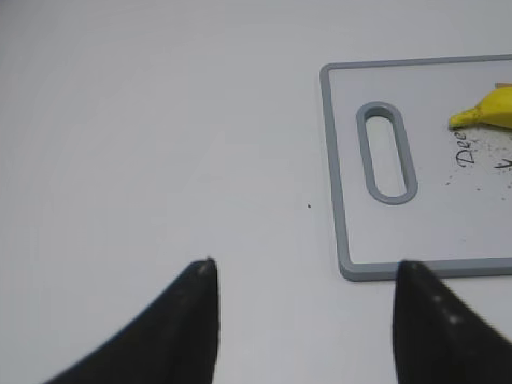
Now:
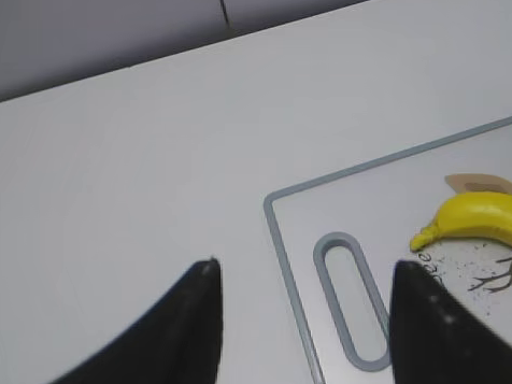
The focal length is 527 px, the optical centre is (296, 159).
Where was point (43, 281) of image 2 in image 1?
[109, 84]
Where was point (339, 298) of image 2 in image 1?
[371, 151]
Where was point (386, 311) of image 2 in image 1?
[414, 170]
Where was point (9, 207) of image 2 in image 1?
[94, 28]
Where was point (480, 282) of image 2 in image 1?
[508, 163]
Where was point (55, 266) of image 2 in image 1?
[123, 76]
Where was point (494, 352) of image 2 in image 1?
on the gripper
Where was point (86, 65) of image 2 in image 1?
out of view
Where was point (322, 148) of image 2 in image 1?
[385, 43]
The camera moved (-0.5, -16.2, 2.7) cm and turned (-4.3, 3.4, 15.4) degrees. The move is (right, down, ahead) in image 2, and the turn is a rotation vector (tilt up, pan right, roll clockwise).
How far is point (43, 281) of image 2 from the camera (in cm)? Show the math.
In image 1: (109, 84)
Lens distortion: small
Corrected for the turn = (109, 84) rotated by (4.3, -3.4, -15.4) degrees = (52, 100)
Parallax in y = 100 - 281 = -181 px
Pixels from centre = 100 - 159 = -59 px
Depth = (focal length · move down - pixels from centre · move ahead) / parallax = (527 · (-16.2) - (-59) · 2.7) / (-181) = (-8537.4 - (-159.3)) / (-181) = -8378.1 / (-181) = 46.3 cm
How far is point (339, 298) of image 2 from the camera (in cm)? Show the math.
In image 1: (371, 151)
Lens distortion: small
Corrected for the turn = (371, 151) rotated by (4.3, -3.4, -15.4) degrees = (330, 96)
Parallax in y = 96 - 298 = -202 px
Pixels from centre = 96 - 159 = -63 px
Depth = (focal length · move down - pixels from centre · move ahead) / parallax = (527 · (-16.2) - (-63) · 2.7) / (-202) = (-8537.4 - (-170.1)) / (-202) = -8367.3 / (-202) = 41.4 cm
